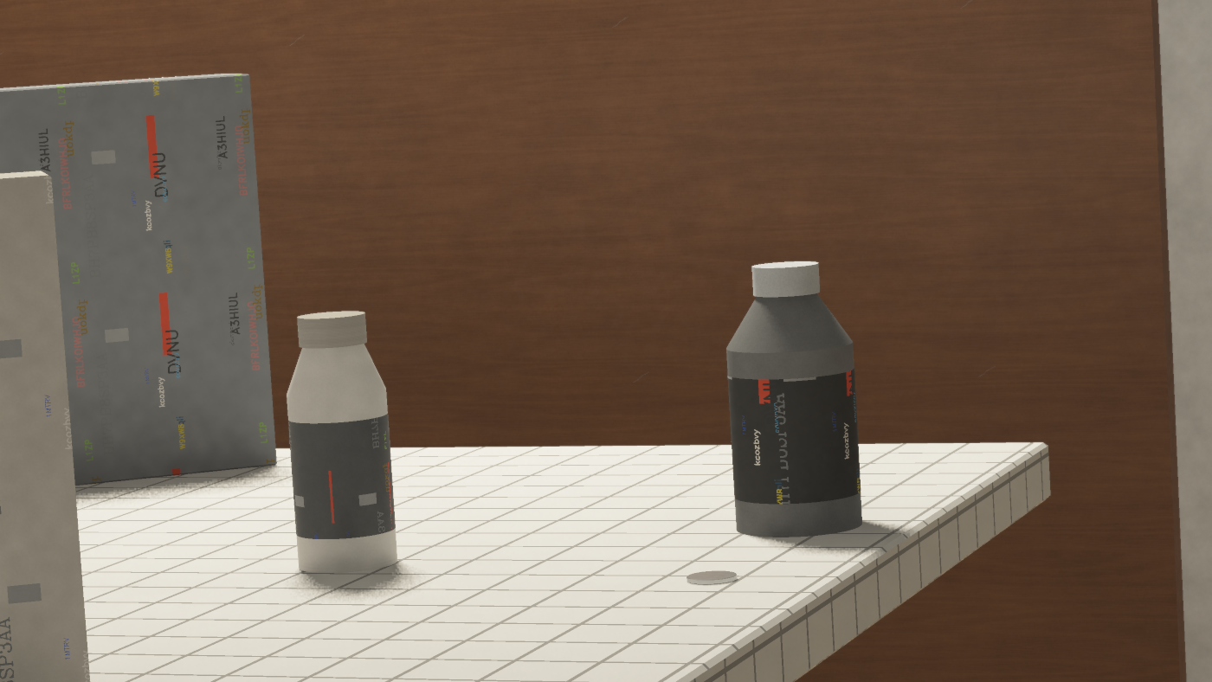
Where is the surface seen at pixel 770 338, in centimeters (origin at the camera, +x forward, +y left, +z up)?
(147.2, -7.3, 0.1)

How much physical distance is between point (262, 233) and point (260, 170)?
4.1 cm

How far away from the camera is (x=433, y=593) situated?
1.390 metres

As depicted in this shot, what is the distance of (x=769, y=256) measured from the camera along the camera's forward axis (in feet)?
6.725

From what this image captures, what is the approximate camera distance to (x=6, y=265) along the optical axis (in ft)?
3.914

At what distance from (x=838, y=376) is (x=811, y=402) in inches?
0.71

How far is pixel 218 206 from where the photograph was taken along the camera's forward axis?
1789 mm

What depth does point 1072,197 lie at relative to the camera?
6.493ft

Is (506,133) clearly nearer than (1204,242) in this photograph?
Yes

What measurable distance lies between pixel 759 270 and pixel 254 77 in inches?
29.54

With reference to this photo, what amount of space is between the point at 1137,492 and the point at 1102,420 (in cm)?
4.8

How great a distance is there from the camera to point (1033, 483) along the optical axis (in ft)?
5.549

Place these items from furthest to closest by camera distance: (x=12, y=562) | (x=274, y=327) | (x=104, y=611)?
(x=274, y=327)
(x=104, y=611)
(x=12, y=562)

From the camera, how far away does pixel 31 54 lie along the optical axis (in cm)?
221.3

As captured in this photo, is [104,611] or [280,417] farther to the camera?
[280,417]

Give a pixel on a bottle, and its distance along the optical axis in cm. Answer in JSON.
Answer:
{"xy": [340, 449], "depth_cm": 144.8}

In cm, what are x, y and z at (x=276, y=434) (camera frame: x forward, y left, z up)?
(218.3, 21.6, -6.1)

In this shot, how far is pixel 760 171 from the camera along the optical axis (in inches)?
80.52
